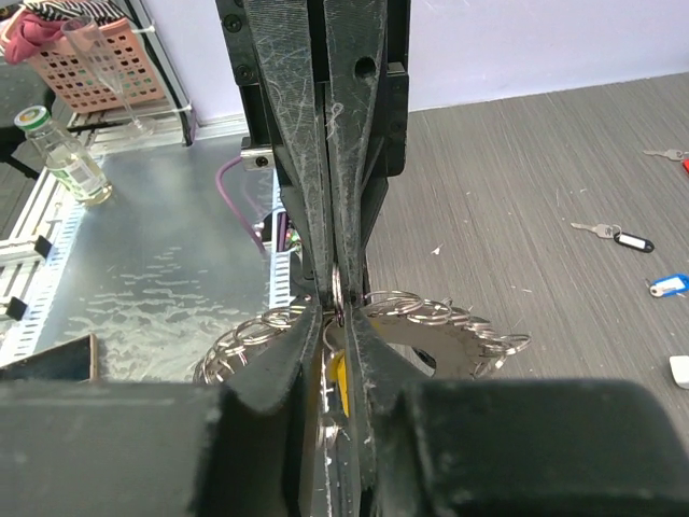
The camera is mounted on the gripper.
Operator: Please estimate how far the spot at pixel (137, 238) lies from the spot at pixel (333, 134). Answer in inches. Leave out the unit.
Robot: 24.5
Operator: Could you tell me how far apart the spot at pixel (34, 271) and the spot at pixel (138, 196) really are? Answer in inches. Leave out the unit.
Robot: 7.8
Operator: I'd like to know which is nearer the camera: the spot at pixel (333, 134) or the spot at pixel (538, 229).
Robot: spot at pixel (333, 134)
Operator: Would you say the spot at pixel (299, 381) or the spot at pixel (138, 196) is farther from the camera?
Robot: spot at pixel (138, 196)
Operator: Does the spot at pixel (137, 238) appear deeper in the image than the spot at pixel (179, 390)? True or false?
Robot: true
